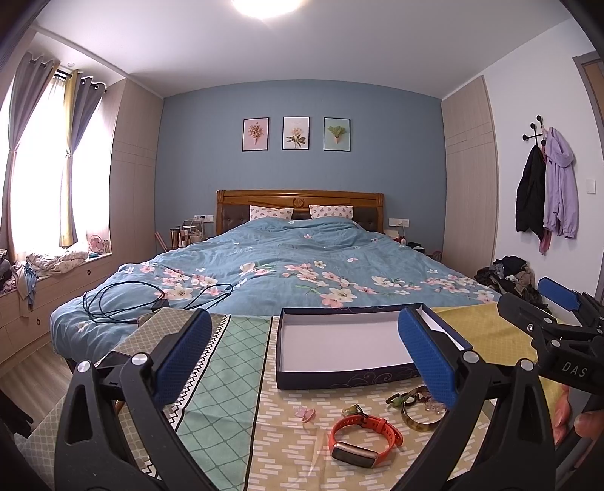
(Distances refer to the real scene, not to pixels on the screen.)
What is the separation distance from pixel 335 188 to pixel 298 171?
442mm

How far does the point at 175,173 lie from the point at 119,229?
3.220 ft

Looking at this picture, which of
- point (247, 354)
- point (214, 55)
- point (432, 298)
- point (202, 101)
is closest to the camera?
point (247, 354)

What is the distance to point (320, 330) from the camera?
40.6 cm

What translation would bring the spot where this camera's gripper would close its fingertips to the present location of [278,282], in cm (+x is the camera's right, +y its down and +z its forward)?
(-8.5, 9.4, 62.2)

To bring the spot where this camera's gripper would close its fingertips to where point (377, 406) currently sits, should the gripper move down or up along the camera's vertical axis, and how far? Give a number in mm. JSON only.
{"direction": "down", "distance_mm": 161}

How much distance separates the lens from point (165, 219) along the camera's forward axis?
8.347ft

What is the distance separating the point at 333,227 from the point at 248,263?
1188 millimetres

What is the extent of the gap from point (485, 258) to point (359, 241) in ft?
4.256

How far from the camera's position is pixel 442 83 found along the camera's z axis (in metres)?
1.842

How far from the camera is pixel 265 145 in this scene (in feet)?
7.859

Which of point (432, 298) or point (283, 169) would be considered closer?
point (432, 298)

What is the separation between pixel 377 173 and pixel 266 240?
59.82 inches

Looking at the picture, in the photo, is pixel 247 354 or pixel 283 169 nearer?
pixel 247 354

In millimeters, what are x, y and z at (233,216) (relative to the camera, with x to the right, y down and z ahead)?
(-764, -286, 2401)

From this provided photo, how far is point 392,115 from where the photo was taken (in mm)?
2309

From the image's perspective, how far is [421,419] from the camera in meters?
0.184

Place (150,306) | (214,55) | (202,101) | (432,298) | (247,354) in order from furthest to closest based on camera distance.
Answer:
(202,101) → (214,55) → (432,298) → (150,306) → (247,354)

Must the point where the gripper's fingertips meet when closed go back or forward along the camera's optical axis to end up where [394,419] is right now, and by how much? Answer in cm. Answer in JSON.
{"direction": "forward", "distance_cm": 6.4}

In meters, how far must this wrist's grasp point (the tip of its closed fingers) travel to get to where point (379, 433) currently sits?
0.192

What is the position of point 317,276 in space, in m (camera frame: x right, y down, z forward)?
(0.050, 0.128, 0.890)

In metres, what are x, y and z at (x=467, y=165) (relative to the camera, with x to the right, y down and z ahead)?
(1.748, -0.832, 1.937)

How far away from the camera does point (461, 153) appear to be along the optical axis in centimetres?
202.7

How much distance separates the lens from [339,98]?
2.295 meters

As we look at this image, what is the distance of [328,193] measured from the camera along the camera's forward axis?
2.395m

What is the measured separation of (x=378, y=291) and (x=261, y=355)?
1.967ft

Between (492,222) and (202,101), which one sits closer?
(492,222)
